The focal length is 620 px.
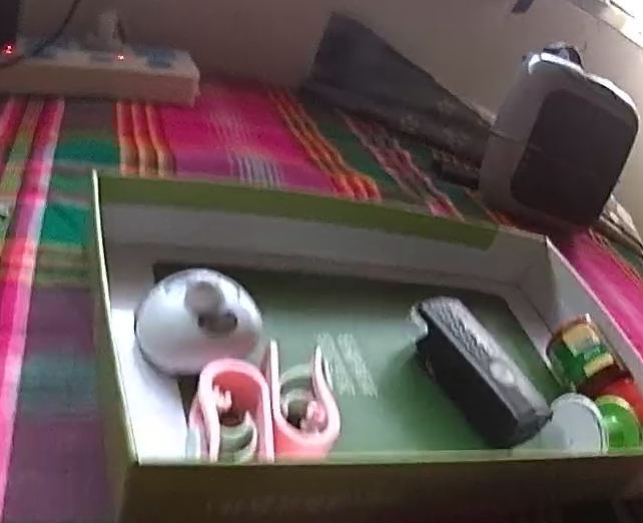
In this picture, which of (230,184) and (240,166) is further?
(240,166)

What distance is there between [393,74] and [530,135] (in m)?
0.164

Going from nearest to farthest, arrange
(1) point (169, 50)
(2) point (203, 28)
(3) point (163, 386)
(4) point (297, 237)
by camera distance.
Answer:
1. (3) point (163, 386)
2. (4) point (297, 237)
3. (1) point (169, 50)
4. (2) point (203, 28)

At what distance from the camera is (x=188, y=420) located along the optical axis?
0.613 ft

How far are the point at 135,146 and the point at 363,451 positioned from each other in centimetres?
23.3

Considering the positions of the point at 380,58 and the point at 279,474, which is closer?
the point at 279,474

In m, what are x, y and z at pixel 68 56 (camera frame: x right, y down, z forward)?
(-0.174, -0.161, 0.415)

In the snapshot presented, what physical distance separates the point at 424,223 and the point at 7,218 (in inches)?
7.74

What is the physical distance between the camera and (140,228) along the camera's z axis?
25.6cm

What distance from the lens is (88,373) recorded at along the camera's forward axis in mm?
192

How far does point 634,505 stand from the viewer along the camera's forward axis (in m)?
0.238

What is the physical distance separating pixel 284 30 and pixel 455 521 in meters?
0.472

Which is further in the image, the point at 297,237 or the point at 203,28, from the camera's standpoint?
the point at 203,28

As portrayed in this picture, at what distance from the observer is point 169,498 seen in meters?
0.137

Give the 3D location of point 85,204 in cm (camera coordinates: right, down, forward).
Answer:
(-11.0, -3.1, 28.1)

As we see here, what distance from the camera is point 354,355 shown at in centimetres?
24.5

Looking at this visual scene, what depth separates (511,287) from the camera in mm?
350

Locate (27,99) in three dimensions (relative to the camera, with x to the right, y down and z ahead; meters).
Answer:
(-0.196, -0.125, 0.393)

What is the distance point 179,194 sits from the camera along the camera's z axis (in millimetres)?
256

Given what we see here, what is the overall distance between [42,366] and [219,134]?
0.851ft

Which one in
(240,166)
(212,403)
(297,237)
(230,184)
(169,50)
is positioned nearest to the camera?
(212,403)

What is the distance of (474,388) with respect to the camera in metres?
0.231

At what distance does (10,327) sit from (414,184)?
32.6 cm
